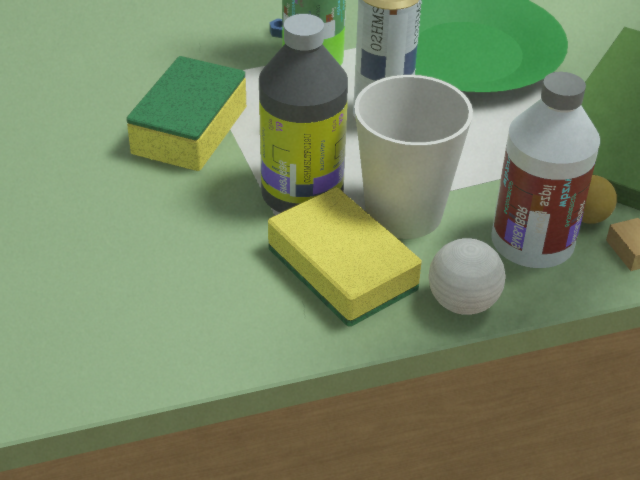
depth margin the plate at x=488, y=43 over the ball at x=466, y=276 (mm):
304
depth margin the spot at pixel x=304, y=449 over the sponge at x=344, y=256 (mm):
890
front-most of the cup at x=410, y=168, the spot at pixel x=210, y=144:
cup at x=410, y=168
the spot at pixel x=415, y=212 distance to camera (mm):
866
